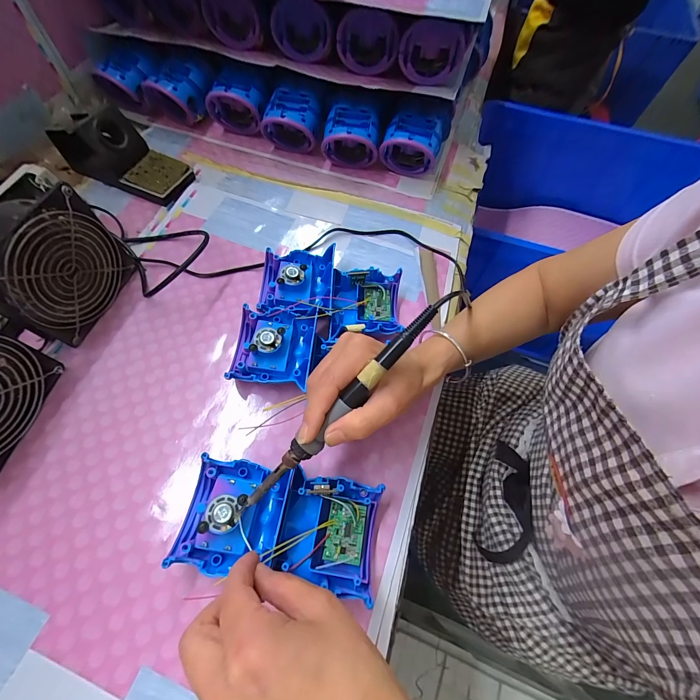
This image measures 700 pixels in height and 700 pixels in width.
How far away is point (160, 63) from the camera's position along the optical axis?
0.487m

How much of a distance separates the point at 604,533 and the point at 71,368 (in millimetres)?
477

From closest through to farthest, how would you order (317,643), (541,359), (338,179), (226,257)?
1. (317,643)
2. (226,257)
3. (338,179)
4. (541,359)

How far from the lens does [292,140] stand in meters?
0.494

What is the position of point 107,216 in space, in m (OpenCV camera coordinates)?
(-0.315, -0.173, 0.419)

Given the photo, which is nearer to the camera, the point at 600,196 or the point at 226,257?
the point at 226,257

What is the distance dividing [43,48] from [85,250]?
35.2cm

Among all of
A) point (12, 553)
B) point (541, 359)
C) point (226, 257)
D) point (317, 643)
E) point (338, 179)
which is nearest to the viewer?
point (317, 643)

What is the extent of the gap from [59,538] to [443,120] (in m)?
0.651

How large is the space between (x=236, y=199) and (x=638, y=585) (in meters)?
0.542

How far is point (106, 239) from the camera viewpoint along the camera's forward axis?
0.346 m

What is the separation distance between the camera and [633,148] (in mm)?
841

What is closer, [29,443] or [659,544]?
[659,544]

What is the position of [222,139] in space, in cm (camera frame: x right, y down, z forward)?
(-20.5, -33.9, 51.8)

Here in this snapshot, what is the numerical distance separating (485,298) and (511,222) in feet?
2.733

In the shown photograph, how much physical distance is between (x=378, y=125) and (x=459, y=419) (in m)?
0.454

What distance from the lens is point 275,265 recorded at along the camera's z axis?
0.379m

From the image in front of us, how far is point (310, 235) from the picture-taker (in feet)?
1.406

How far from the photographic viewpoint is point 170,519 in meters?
0.281

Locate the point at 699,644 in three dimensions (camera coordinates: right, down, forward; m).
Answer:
(0.164, 0.138, 0.151)

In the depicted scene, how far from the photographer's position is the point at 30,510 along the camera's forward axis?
0.280 metres

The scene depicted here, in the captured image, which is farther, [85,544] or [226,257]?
[226,257]

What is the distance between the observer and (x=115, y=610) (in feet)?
0.826
